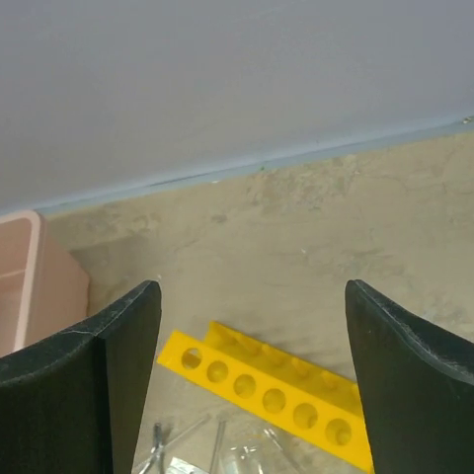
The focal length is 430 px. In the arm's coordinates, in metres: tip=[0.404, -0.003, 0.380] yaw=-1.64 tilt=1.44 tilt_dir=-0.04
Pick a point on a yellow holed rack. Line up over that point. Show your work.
Yellow holed rack: at (274, 384)
Going straight down, the gripper lands at: (335, 415)
Error right in the picture ≈ -0.055 m
Error up in the picture ≈ 0.030 m
Picture right, in the arm's axes = (cos(yaw), sin(yaw)) = (cos(-1.64), sin(-1.64)) = (-0.069, -0.998)
Picture up, in the arm's axes = (-sin(yaw), cos(yaw)) = (0.998, -0.069)
Move = error right × picture right + error up × picture up = -0.055 × (-0.069, -0.998) + 0.030 × (0.998, -0.069) = (0.034, 0.053) m
New position = tip + move = (0.404, -0.003) + (0.034, 0.053) = (0.438, 0.050) m
Length of the move = √(0.034² + 0.053²) = 0.063 m
Lined up already (within 0.02 m)? 0.063 ≥ 0.02, so no
